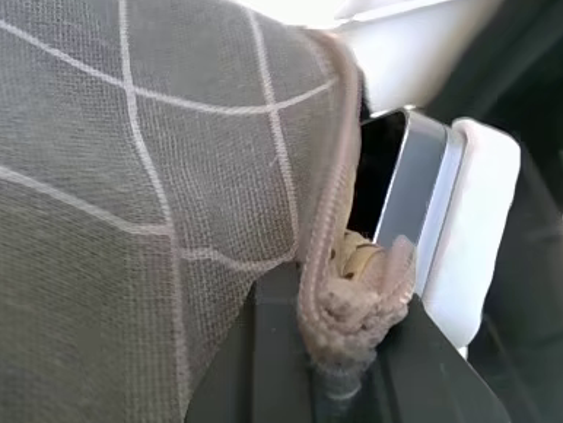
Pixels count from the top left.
How far does the camera sit from the grey plaid pouch at pixel <32, 251>? (in mm) Answer: 84
Which object, point <64, 185> or point <67, 63>, has more distance to the camera? Answer: point <67, 63>
What depth does the camera see point <150, 168> at? (in mm) Answer: 112
Point <29, 127> and point <308, 44>: which of them is farther from the lens? Answer: point <308, 44>
How far is point <10, 45> away from point <29, 127>? (in mm) Answer: 22
i need the depth for point <10, 45>
(in mm) Answer: 109
Work out how far the grey plaid pouch at pixel <32, 251> is from point <64, 185>. (in mm) Answer: 15
Point <409, 194> is how far from the camera? (in mm) Answer: 106
